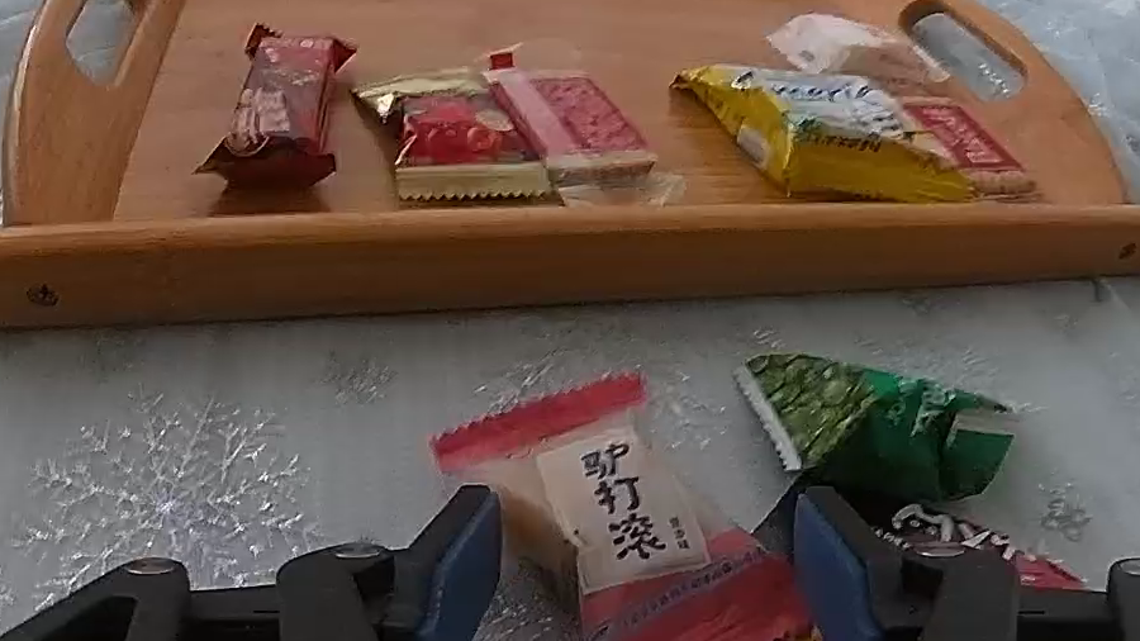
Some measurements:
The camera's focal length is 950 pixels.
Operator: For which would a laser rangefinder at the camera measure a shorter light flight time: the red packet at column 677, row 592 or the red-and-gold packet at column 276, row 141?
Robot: The red packet
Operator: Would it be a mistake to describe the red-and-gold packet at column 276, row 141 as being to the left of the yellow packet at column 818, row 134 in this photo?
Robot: No
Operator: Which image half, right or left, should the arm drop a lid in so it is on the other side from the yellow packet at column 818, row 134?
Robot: Left
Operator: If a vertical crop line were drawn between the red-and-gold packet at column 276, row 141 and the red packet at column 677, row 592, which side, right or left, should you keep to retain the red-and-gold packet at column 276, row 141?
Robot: Left
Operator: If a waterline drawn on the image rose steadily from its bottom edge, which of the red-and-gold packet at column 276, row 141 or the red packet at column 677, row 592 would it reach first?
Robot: The red packet
